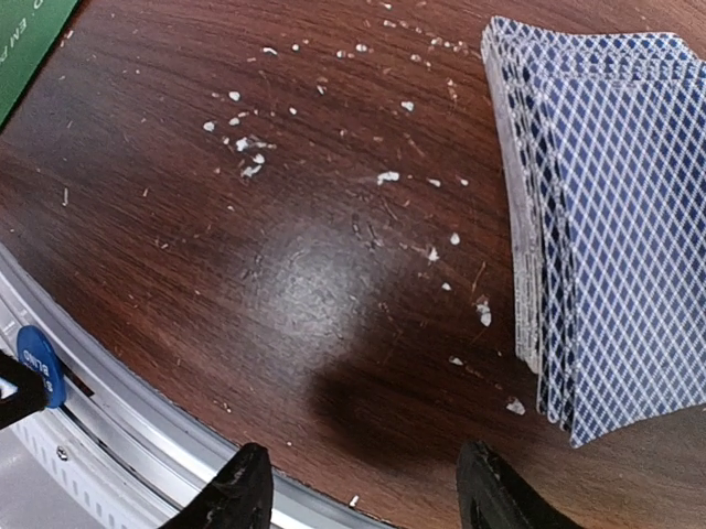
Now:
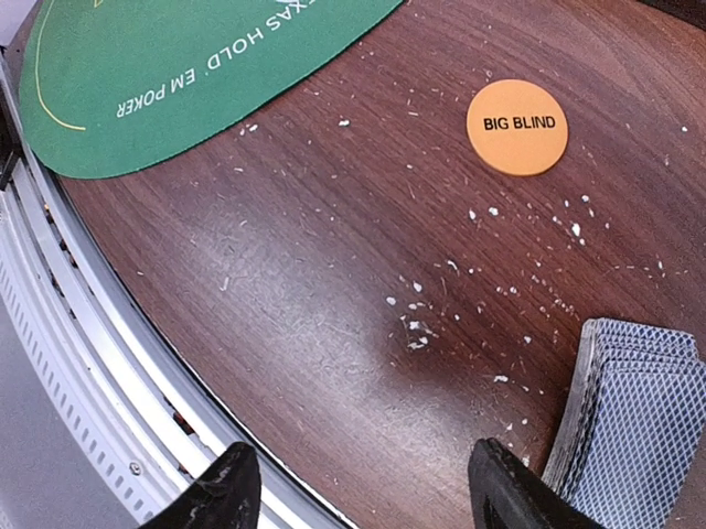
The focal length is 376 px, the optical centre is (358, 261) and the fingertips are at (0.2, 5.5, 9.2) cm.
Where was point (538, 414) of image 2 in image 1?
[474, 222]
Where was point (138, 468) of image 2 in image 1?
[65, 453]
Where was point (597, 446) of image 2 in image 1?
[582, 225]
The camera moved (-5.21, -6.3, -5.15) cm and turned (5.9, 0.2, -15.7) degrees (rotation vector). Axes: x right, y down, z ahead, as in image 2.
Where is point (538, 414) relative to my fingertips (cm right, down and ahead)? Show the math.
In image 1: (474, 222)
Lens distortion: too large to triangulate
Estimated depth ≈ 15.1 cm
Right of the camera ≈ 8.4 cm
Down from the camera ≈ 7.1 cm
Offset = (right, down, depth) − fingertips = (8.4, 7.1, 15.1) − (0.2, 5.5, 9.2) = (8.2, 1.6, 5.9) cm
Between the fingers? no
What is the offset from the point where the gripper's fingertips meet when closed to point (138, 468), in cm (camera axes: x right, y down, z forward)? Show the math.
In image 1: (65, 453)
Lens distortion: too large to triangulate
Estimated depth ≈ 19.4 cm
Right of the camera ≈ -14.7 cm
Down from the camera ≈ 13.8 cm
Offset = (right, down, depth) − fingertips = (-14.7, 13.8, 19.4) − (0.2, 5.5, 9.2) = (-14.9, 8.3, 10.2) cm
Between the fingers? no
